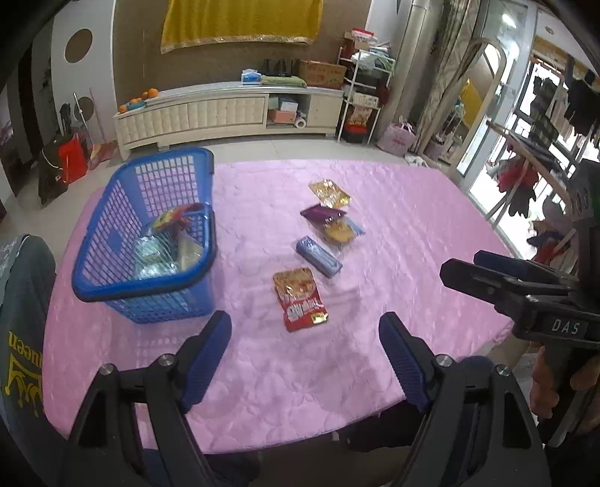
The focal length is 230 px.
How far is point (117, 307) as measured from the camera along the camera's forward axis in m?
0.197

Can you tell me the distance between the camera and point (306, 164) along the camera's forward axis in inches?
22.60

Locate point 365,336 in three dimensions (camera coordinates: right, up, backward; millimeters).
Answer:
(88, -122, -306)

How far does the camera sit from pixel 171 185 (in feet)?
1.155

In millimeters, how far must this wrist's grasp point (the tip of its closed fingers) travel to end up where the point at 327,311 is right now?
204

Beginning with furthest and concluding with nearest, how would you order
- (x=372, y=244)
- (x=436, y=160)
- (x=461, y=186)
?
(x=436, y=160)
(x=461, y=186)
(x=372, y=244)

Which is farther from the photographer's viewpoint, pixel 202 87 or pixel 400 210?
pixel 202 87

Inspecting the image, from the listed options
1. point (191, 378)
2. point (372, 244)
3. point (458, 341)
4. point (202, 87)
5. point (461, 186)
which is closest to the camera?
point (191, 378)

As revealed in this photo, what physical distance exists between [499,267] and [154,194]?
1.656 ft

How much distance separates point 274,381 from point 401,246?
0.342 meters

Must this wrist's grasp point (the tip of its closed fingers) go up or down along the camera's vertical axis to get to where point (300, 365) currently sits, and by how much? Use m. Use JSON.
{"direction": "down", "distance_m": 0.110}

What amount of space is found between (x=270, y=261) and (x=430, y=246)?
0.344 metres

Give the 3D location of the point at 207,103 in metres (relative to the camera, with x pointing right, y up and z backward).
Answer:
(-0.641, 0.993, -1.207)

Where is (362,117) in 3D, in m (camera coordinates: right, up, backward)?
(0.472, 1.090, -1.599)

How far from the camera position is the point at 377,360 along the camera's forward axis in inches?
11.21

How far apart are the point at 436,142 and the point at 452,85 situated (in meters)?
0.649

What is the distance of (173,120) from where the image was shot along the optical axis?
1.202 m

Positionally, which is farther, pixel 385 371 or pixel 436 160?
pixel 436 160

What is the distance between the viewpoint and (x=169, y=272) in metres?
0.264

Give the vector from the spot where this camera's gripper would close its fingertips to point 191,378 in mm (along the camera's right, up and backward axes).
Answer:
(-40, -11, 64)

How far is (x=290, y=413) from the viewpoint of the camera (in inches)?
8.95

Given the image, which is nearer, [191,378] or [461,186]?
[191,378]

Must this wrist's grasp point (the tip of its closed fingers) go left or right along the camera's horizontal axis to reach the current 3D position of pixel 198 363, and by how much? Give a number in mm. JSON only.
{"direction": "left", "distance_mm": 40}

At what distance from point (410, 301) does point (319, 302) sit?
159 mm

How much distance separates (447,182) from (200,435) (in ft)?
3.081

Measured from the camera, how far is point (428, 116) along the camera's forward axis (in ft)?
5.211

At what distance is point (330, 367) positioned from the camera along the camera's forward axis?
27.2 centimetres
